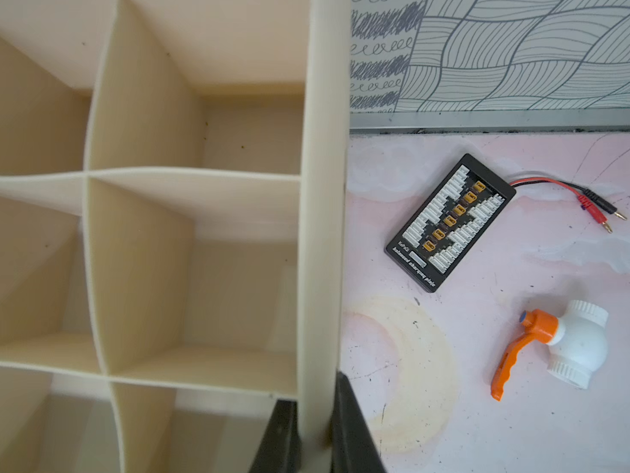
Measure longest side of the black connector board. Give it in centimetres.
14.4 cm.

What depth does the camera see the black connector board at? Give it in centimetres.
32.2 cm.

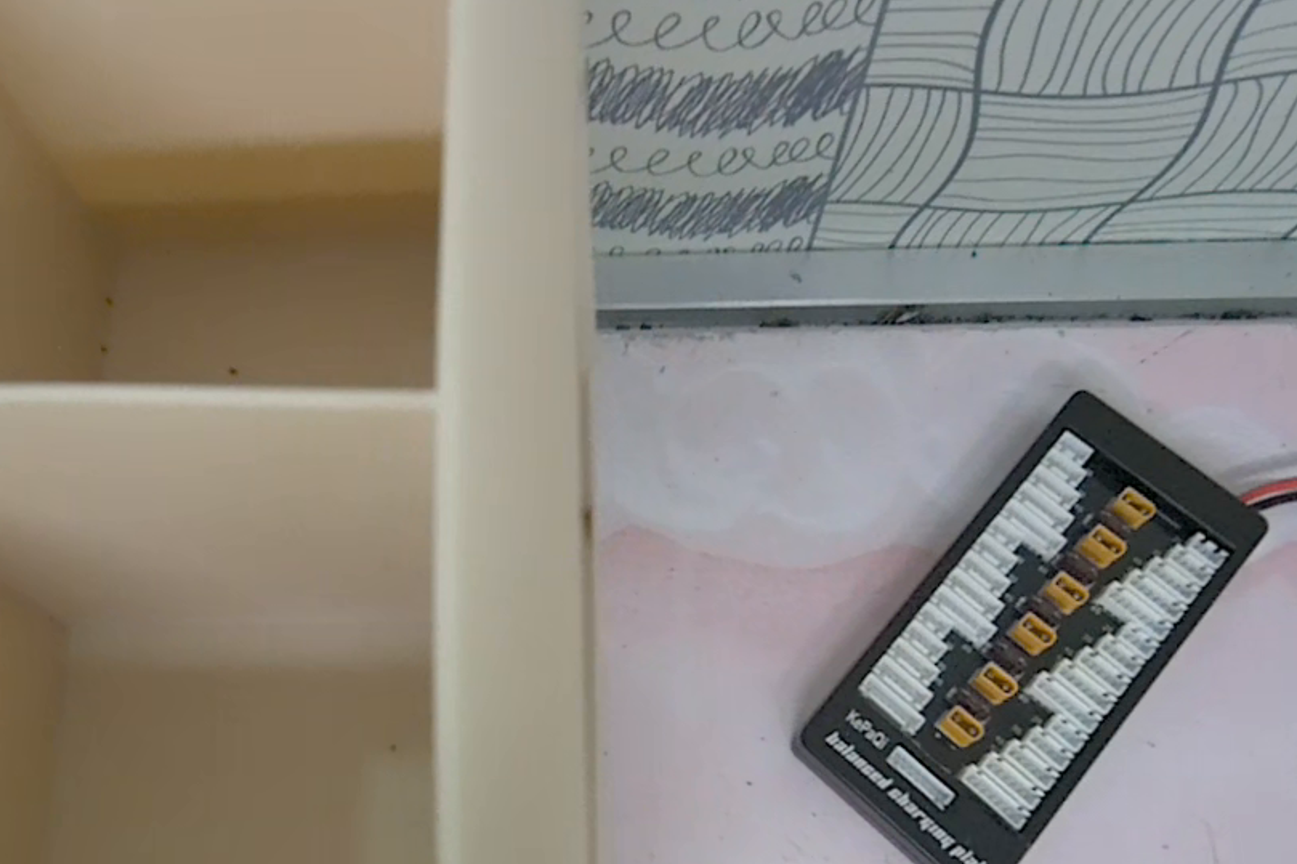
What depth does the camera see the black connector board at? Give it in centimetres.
32.4 cm.

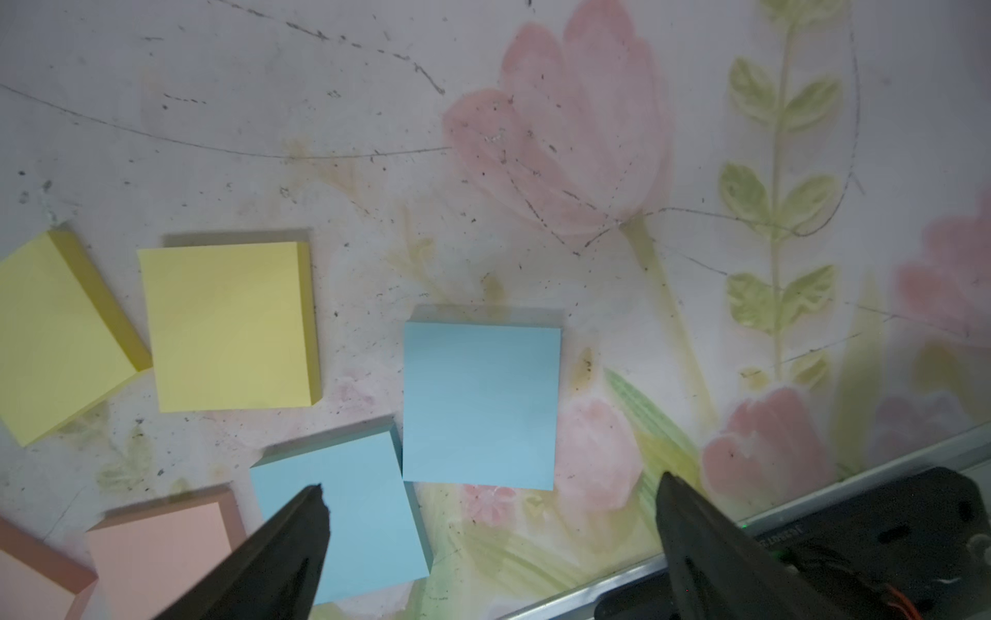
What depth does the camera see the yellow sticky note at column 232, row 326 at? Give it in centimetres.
17.3 cm.

